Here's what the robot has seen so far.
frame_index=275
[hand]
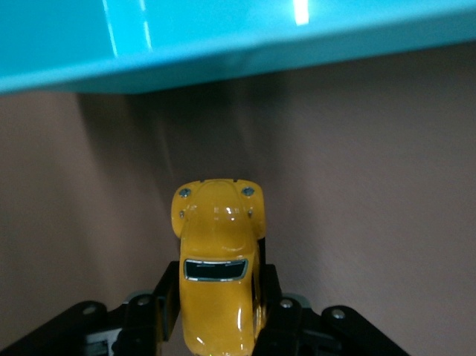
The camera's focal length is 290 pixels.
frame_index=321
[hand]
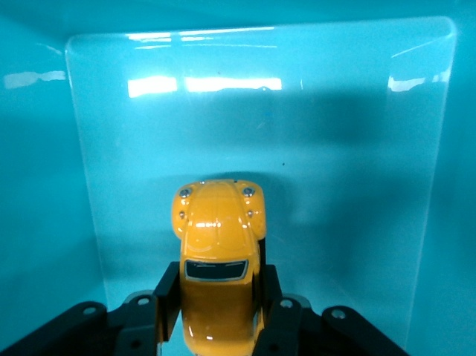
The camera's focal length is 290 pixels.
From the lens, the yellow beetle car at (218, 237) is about 0.14 m away.
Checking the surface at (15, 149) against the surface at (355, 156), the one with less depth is the surface at (15, 149).
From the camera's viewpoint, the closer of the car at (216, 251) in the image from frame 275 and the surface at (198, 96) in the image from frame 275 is the car at (216, 251) in the image from frame 275.
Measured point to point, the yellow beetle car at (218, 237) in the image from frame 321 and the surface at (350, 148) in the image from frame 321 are 0.10 m apart.
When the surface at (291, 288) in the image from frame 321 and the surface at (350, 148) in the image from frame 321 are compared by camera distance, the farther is the surface at (291, 288) in the image from frame 321.
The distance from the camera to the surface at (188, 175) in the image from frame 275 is 0.19 m.
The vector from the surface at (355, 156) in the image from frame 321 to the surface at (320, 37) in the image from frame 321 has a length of 0.07 m.
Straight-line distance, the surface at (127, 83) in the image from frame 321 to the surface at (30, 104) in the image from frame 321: 0.05 m.
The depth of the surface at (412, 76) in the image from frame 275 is 0.16 m.
